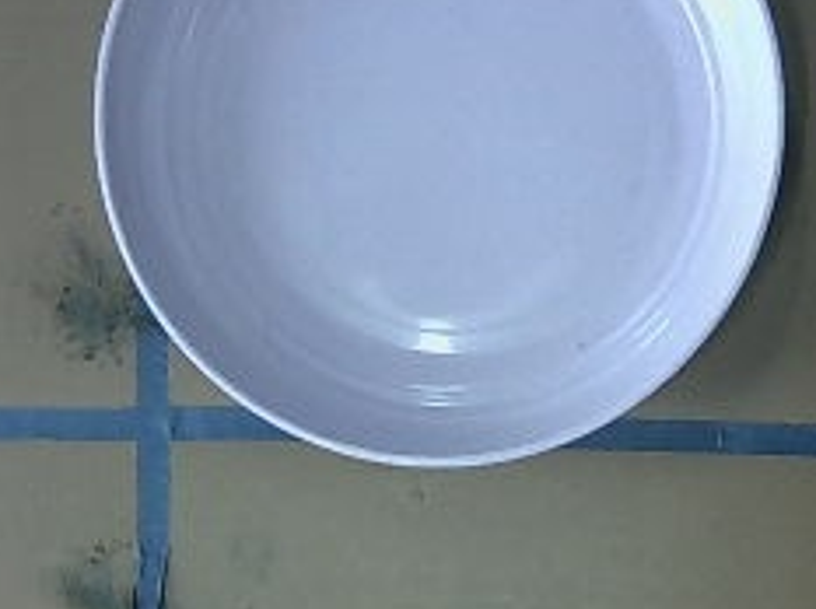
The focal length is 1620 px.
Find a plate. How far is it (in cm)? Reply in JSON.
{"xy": [443, 61], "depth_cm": 48.2}
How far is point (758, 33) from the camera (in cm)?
45.6
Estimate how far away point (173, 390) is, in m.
0.497
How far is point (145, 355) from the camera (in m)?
0.497
